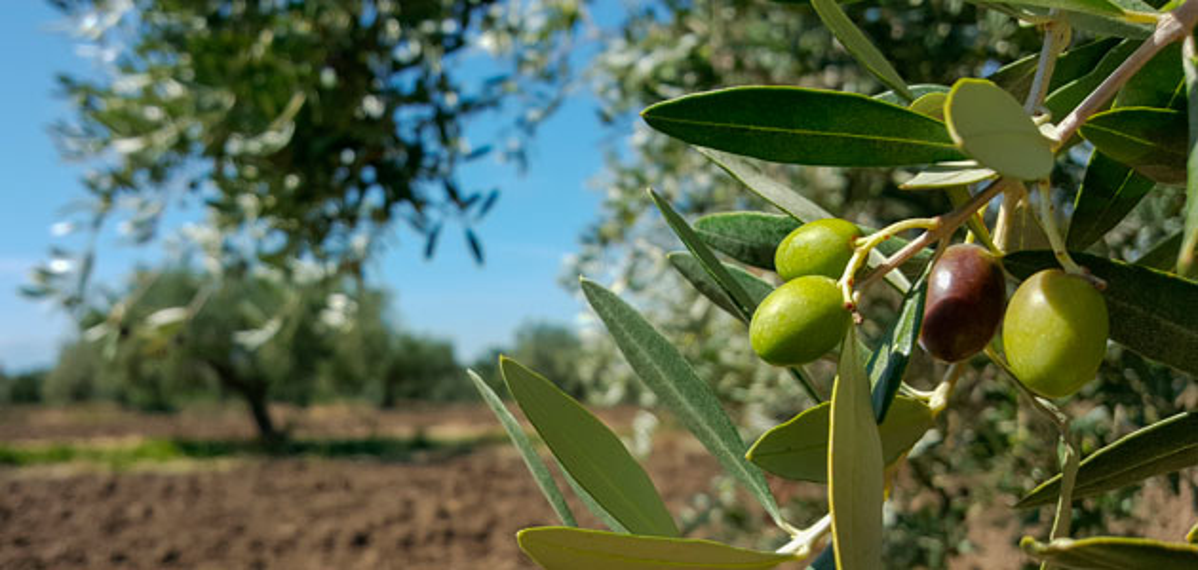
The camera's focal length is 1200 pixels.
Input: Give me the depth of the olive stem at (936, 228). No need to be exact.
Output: 0.21m
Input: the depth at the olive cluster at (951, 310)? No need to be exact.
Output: 0.21m
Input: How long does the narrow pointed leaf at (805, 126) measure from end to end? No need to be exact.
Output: 0.06m
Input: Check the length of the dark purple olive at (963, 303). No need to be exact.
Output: 0.02m
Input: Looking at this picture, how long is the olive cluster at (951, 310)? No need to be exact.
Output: 0.06m
